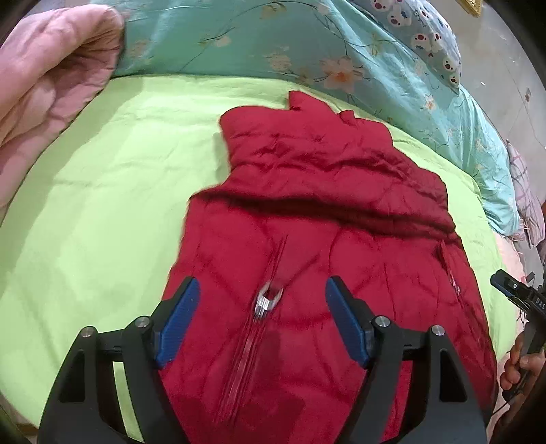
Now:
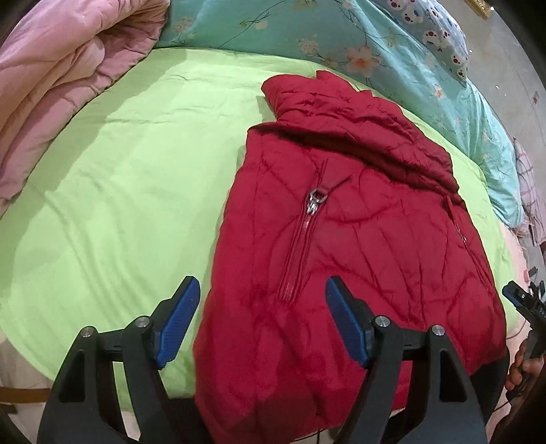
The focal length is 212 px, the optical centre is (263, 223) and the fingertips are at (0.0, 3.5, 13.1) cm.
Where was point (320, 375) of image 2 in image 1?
out of view
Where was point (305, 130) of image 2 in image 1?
[258, 197]
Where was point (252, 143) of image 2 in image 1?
[193, 220]
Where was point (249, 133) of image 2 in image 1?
[191, 203]
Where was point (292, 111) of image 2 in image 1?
[246, 166]
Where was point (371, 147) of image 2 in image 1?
[348, 205]
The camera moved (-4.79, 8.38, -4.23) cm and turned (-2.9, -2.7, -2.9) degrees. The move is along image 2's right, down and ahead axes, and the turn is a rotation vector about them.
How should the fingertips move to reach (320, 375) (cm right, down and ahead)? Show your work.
Same point in image 1: out of view, so can't triangulate
Depth by eye ≈ 11.9 cm
Right of the camera ≈ 4.1 cm
Down from the camera ≈ 10.9 cm
Offset = (right, down, depth) − fingertips = (4.1, 10.9, 11.9) − (0.0, 3.5, 13.1) = (4.1, 7.4, -1.2) cm
If I closed now, would that point be between the fingertips? no
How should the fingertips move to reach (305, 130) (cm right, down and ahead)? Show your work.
Same point in image 1: (258, 197)
Lens distortion: too large to triangulate
Depth by eye ≈ 25.8 cm
Right of the camera ≈ 5.6 cm
Down from the camera ≈ -12.3 cm
Offset = (right, down, depth) − fingertips = (5.6, -12.3, 25.8) − (0.0, 3.5, 13.1) = (5.6, -15.8, 12.7) cm
If I closed now, would that point be between the fingertips? no
